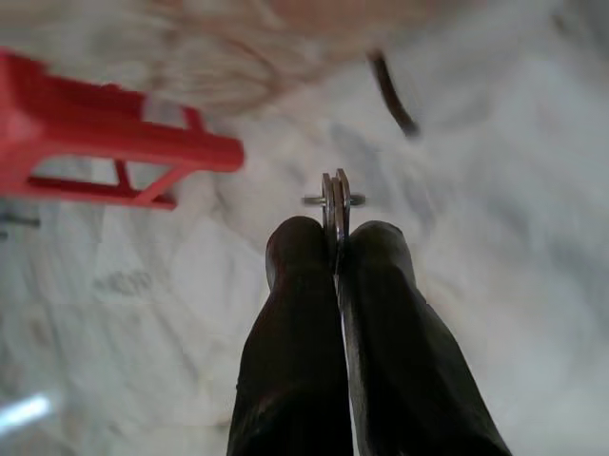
Between pixel (419, 188) and pixel (542, 239), the greater distance from the camera belongs to pixel (419, 188).
Between pixel (569, 237) and pixel (245, 178), the one that comes first in depth is pixel (569, 237).
The camera sees pixel (183, 204) at a depth of 106.8 centimeters.
Measured in 3D, the distance from pixel (569, 237) to pixel (245, 178) is 65.4 centimeters.
The straight-line distance between pixel (542, 239) and pixel (183, 204) is 86.6 centimeters.
